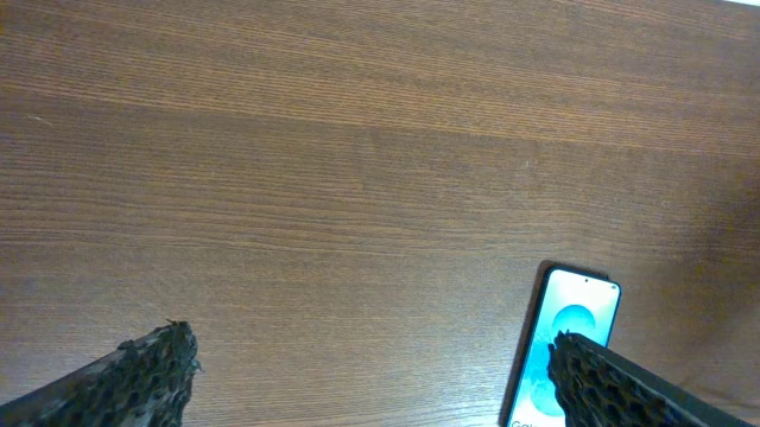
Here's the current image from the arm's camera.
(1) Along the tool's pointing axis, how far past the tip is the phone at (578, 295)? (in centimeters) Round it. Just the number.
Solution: 21
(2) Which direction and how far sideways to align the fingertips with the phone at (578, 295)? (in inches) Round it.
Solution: right by 7
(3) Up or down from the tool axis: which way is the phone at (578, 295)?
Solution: down
